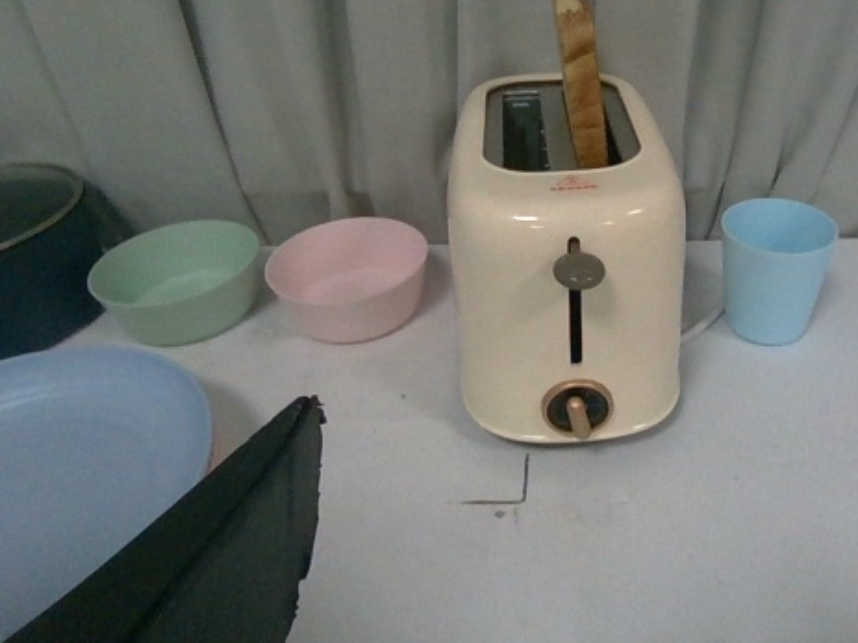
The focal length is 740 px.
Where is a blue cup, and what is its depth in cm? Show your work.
Location: (775, 308)
Edge pixels: (779, 199), (779, 343)
Size in the image = 343 - 199 = 144 px
True size ≈ 10.1 cm
Depth = focal length × true size / size in the image = 740 × 10.1 / 144 = 51.9 cm
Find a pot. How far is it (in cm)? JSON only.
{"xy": [30, 226], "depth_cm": 50.5}
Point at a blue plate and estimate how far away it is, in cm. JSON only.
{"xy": [76, 447], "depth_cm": 43.5}
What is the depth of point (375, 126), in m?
0.550
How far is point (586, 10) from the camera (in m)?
0.405
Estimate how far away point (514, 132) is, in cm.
45.7
